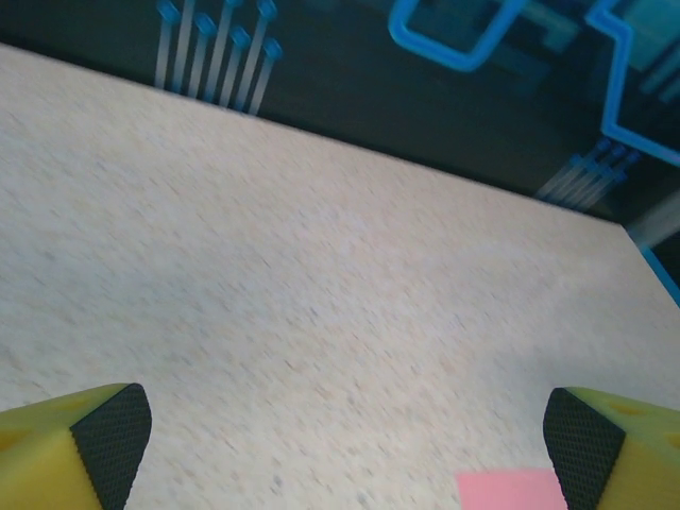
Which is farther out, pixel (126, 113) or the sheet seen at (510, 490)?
Pixel (126, 113) is the more distant one.
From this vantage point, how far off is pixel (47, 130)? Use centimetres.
That's 37.2 cm.
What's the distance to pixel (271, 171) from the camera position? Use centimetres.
It's about 46.5 cm away.
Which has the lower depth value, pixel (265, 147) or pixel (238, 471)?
Pixel (238, 471) is in front.
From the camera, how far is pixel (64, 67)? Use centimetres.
Depth: 42.8 cm.
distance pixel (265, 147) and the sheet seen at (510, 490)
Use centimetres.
42.5 cm
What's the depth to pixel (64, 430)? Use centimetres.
It's about 6.8 cm away.
